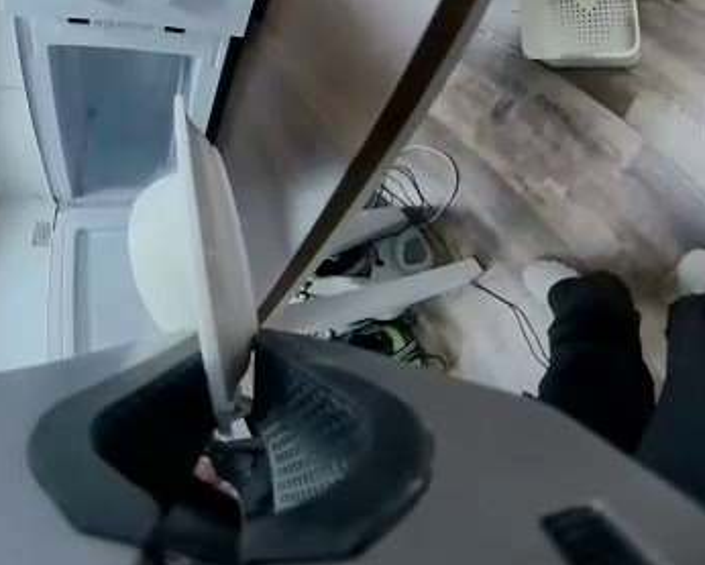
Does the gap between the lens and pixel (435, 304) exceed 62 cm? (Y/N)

Y

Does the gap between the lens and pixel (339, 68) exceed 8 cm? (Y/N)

Y

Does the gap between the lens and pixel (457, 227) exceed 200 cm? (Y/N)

N

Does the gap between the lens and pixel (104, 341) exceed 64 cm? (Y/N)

N

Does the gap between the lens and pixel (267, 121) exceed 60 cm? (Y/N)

N

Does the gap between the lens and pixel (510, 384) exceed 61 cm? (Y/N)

Y

